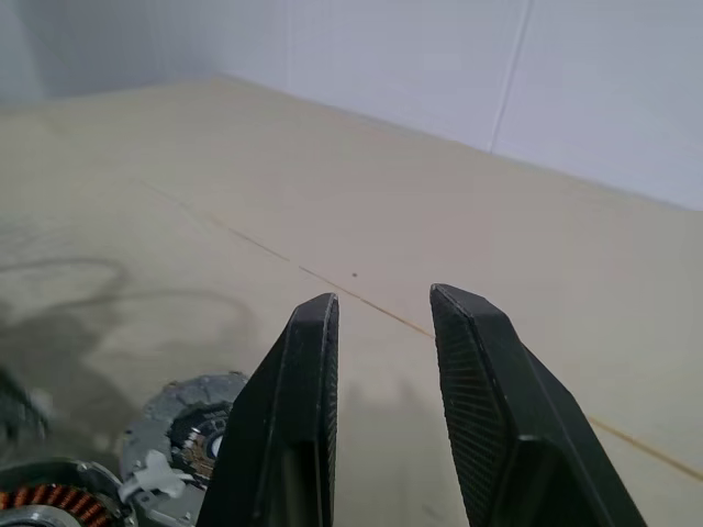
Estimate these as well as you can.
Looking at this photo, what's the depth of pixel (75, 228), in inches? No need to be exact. Close to 14 in.
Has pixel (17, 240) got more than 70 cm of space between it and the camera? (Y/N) N.
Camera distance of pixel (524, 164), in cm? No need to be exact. Close to 53 cm.
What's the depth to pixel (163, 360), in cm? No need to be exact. Estimated at 24 cm.
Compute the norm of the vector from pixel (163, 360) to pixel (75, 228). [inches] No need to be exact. About 7 in apart.
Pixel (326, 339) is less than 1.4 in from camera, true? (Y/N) N.
